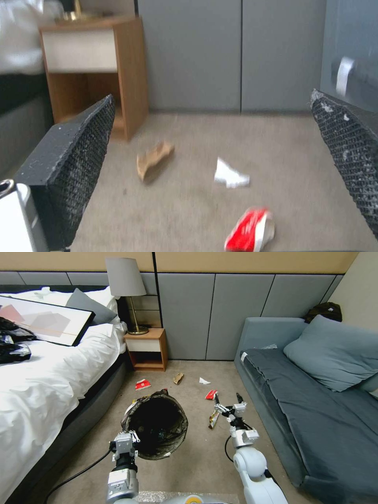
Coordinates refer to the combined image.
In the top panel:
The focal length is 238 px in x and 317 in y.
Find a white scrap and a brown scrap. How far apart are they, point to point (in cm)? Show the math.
White scrap: pixel (230, 174), depth ≈ 91.2 cm
Brown scrap: pixel (153, 159), depth ≈ 100.2 cm
Difference in the image plane ≈ 31.4 cm
Depth difference = 100.2 - 91.2 = 9.0 cm
Total distance = sqrt(difference in the image plane^2 + depth difference^2) = sqrt(31.4^2 + 9.0^2) = 32.7 cm
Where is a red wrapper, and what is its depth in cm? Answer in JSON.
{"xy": [249, 230], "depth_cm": 65.5}
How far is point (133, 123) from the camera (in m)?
1.232
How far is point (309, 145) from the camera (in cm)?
106.8
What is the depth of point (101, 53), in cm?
105.6
